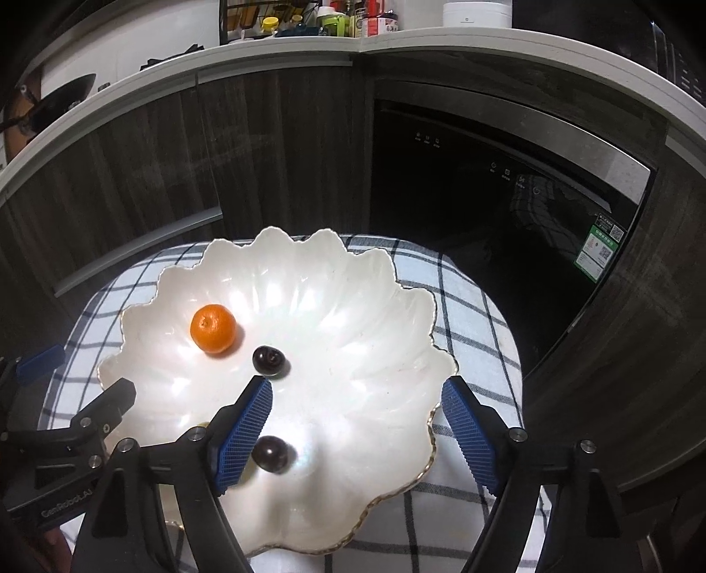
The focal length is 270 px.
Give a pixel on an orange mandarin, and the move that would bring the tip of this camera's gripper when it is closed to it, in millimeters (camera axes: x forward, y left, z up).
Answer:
(213,329), offset (88, 129, 14)

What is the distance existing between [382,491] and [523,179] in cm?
41.0

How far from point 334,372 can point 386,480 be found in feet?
0.374

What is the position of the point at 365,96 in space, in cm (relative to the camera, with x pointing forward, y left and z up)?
(53.7, -2.1, 52.1)

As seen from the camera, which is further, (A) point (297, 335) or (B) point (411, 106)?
(B) point (411, 106)

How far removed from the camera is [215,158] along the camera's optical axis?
490mm

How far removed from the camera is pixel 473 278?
502mm

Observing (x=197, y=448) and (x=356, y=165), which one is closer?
(x=197, y=448)

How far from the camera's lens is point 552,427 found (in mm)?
383

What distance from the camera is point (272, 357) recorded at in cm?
21.6

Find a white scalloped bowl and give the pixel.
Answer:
[353,282]

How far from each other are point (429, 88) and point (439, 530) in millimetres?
613

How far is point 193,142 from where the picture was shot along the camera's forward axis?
43.5 centimetres

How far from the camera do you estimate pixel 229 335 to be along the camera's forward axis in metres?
0.226

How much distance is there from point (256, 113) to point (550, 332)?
28.31 inches

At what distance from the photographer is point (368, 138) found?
615 millimetres

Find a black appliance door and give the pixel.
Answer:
(485,185)

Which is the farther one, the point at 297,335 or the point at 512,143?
the point at 512,143

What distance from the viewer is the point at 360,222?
2.705ft

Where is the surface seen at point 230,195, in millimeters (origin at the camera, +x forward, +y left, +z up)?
(570, 306, 263)
